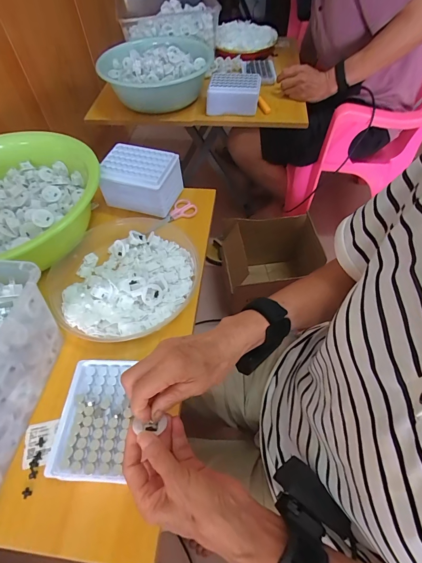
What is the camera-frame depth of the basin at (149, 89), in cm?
85.3
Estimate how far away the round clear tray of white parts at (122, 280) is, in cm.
49.9
